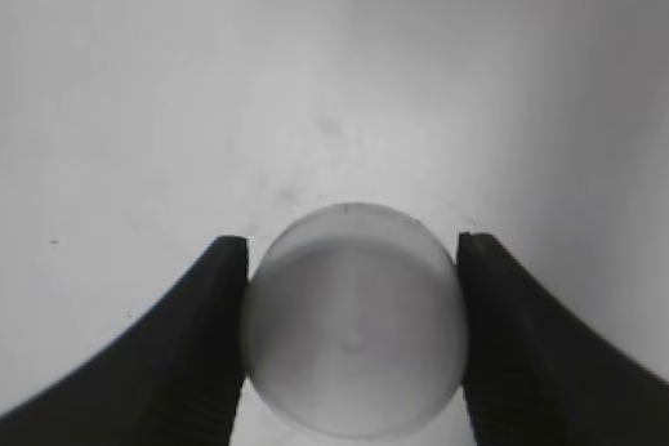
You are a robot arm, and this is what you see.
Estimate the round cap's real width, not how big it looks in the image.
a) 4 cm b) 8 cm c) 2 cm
a)
